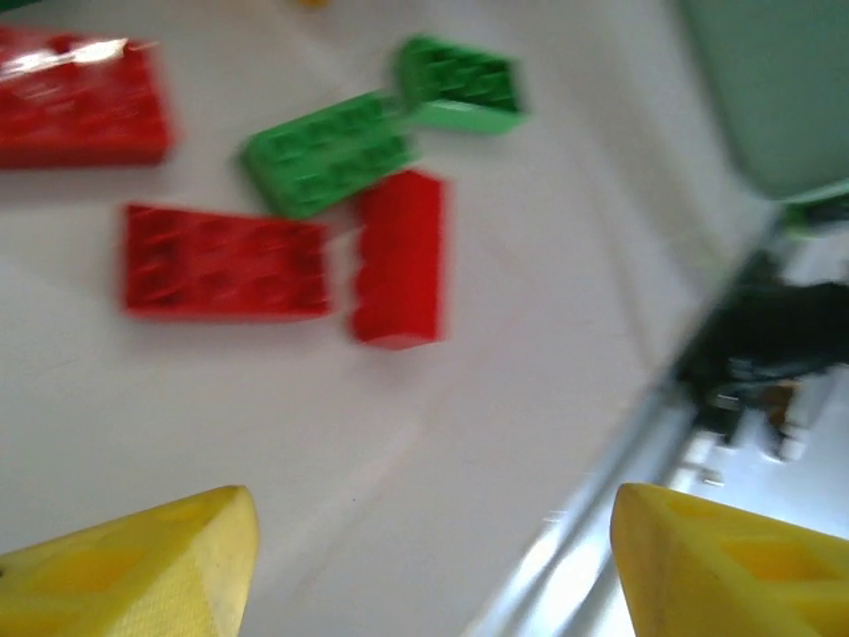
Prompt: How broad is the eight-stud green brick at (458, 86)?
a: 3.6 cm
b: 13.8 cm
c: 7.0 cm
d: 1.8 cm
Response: a: 3.6 cm

